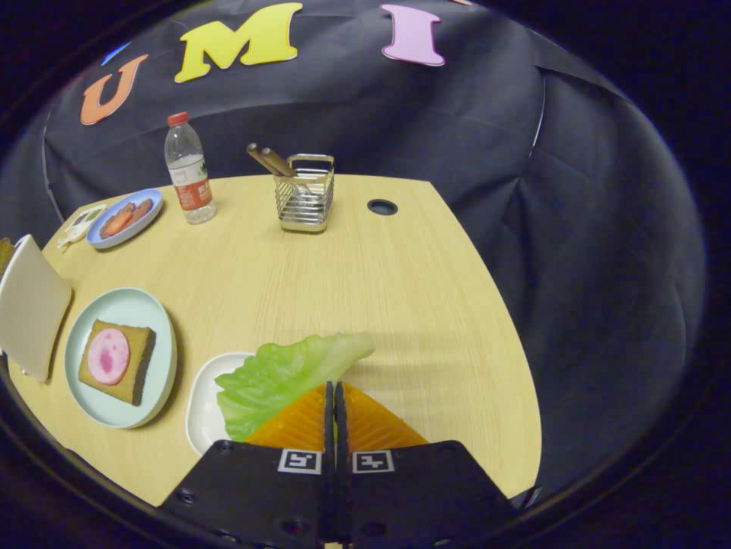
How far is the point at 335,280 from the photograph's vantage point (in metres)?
0.298

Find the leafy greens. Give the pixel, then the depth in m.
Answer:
(284,374), 0.143 m

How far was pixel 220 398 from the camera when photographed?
4.71 inches

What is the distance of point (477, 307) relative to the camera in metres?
0.294

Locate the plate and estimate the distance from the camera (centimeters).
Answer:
(151, 313), 20.0 centimeters

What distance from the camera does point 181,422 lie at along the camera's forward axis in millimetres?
133

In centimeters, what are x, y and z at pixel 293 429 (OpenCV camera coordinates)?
(-2.9, 7.6, 8.1)

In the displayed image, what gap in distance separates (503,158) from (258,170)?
0.747 meters

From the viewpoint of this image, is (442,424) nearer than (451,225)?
Yes

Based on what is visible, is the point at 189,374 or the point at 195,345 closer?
the point at 189,374

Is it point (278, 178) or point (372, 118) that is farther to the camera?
point (372, 118)

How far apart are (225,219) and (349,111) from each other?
1.500ft

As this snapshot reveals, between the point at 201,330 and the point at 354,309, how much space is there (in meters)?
0.174

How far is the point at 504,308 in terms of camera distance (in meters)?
0.298

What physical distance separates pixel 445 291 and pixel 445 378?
5.14 inches

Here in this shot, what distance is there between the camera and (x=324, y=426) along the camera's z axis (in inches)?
3.40

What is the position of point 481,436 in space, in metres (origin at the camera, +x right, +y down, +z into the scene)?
(0.123, 0.182, 0.169)

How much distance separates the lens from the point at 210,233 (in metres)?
0.336

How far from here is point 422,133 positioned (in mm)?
572

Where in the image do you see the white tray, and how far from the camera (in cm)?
(200, 404), 15.3 cm
